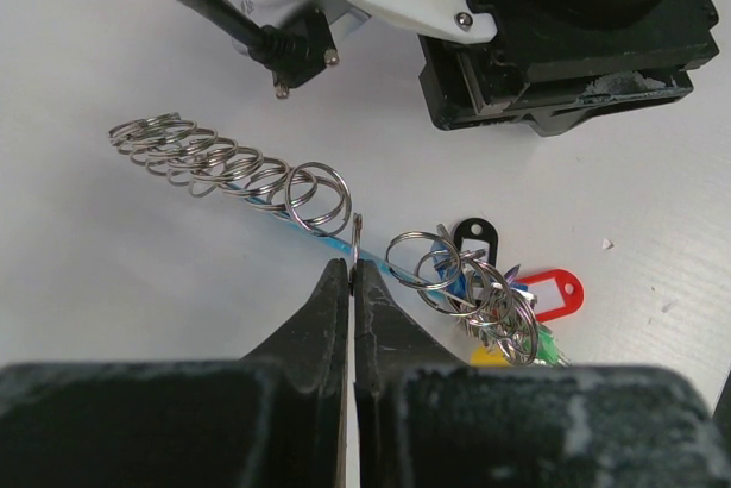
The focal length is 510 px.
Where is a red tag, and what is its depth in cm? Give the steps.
Location: (553, 286)
Endpoints: (546, 272), (558, 316)
Apparent span = √((558 − 546)² + (316 − 272)²) = 46 px
True span ≈ 2.2 cm
Depth = focal length × true span ÷ apparent span = 510 × 2.2 ÷ 46 = 24.4 cm
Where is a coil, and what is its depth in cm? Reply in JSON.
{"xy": [497, 316], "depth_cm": 23.8}
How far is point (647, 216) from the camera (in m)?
0.253
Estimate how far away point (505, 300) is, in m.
0.238
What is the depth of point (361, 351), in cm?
8.4
